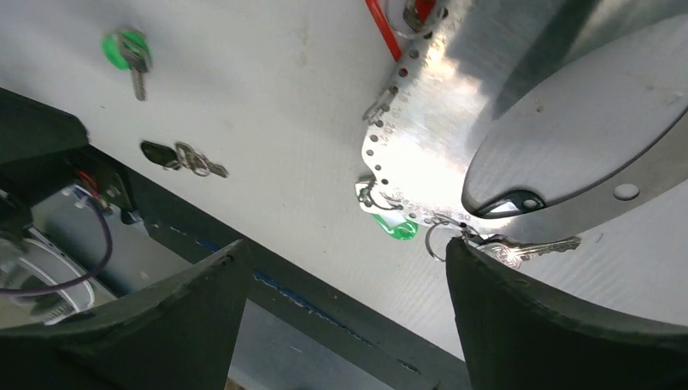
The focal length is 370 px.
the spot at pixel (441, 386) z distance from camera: 335 mm.
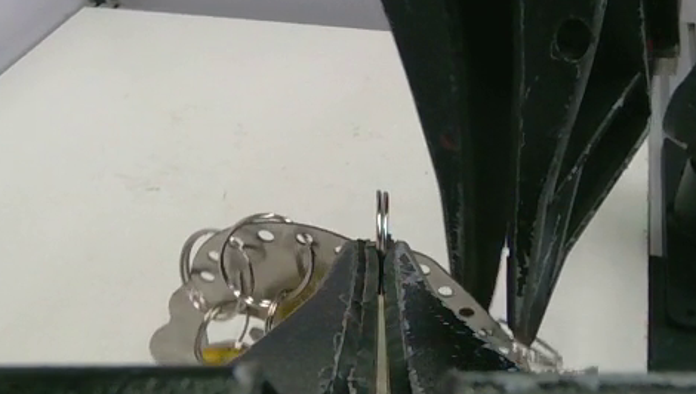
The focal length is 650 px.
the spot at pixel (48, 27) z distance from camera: 820 mm.
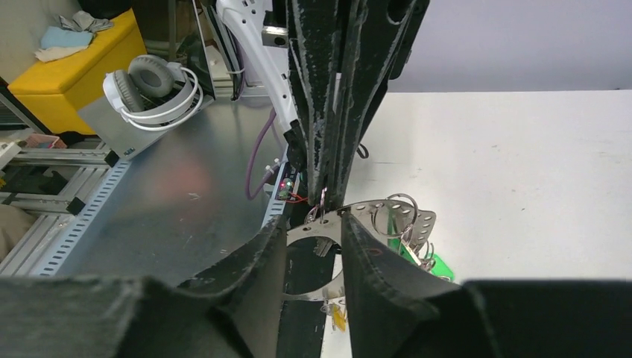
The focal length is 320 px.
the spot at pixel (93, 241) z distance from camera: 568 mm.
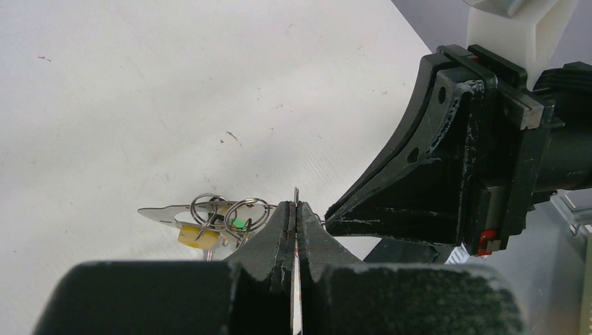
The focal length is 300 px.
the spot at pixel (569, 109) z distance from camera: 140 mm.
